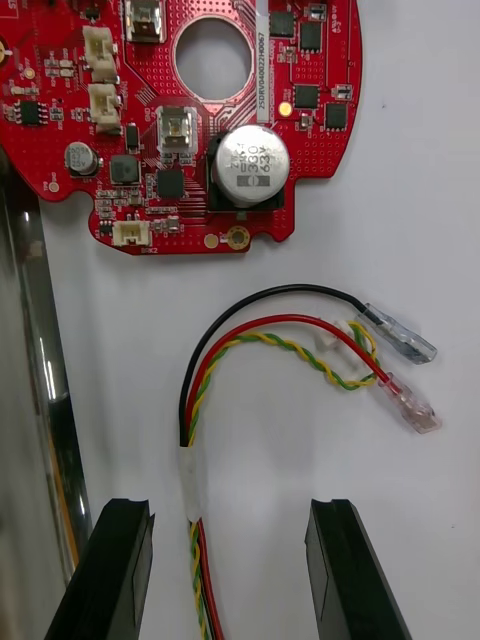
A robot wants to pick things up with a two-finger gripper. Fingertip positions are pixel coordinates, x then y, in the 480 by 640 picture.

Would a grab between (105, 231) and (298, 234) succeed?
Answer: No

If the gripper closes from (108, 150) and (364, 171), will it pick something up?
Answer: Yes

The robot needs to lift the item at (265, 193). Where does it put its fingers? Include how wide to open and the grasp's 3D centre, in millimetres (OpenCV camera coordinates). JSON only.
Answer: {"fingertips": [[245, 94], [245, 249]], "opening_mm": 36, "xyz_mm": [3, -35, 95]}

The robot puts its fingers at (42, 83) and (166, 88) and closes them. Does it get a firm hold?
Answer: Yes

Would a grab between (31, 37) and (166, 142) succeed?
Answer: Yes

